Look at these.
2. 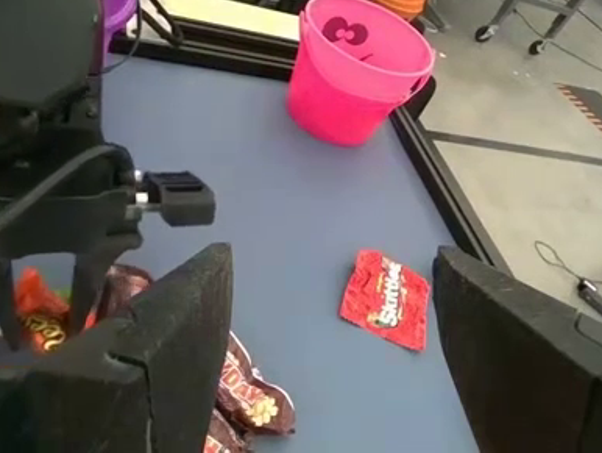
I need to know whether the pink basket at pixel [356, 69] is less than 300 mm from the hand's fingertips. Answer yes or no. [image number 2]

No.

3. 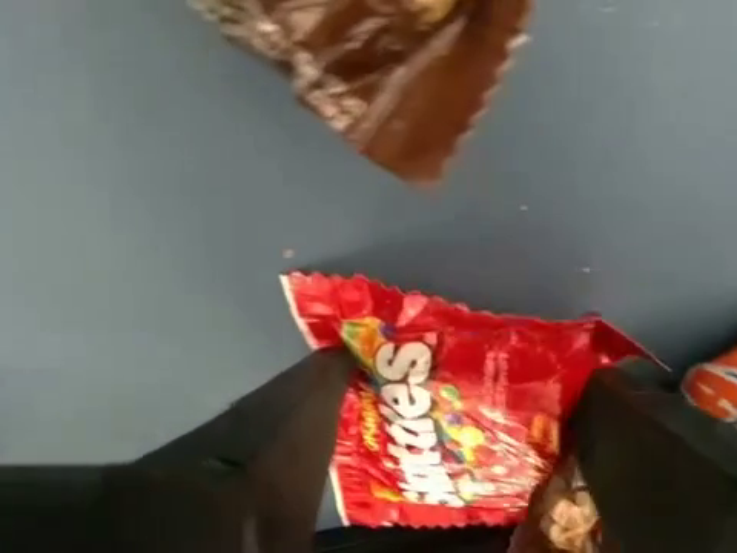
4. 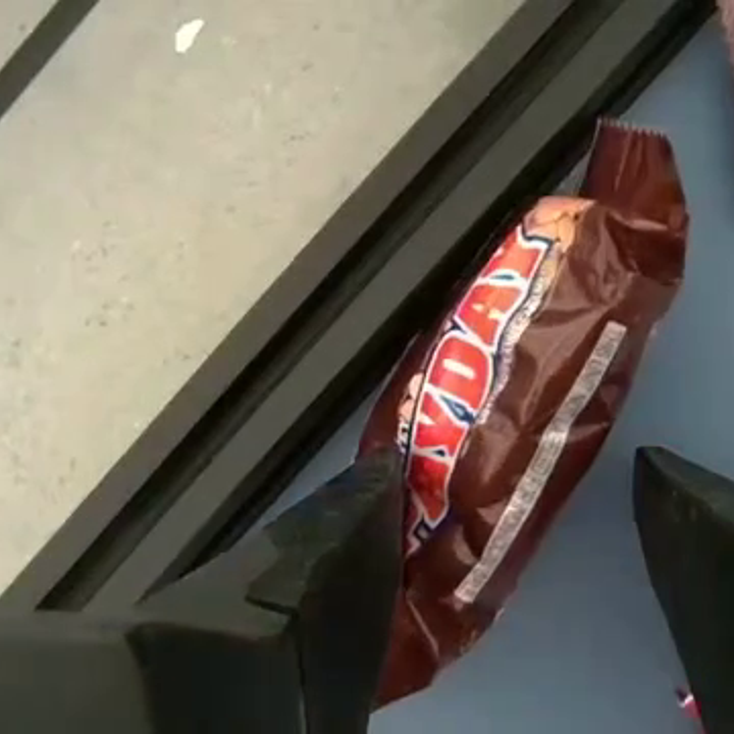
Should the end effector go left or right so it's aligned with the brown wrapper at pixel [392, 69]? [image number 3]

Left.

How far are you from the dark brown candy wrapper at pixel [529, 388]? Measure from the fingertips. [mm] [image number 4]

25 mm.

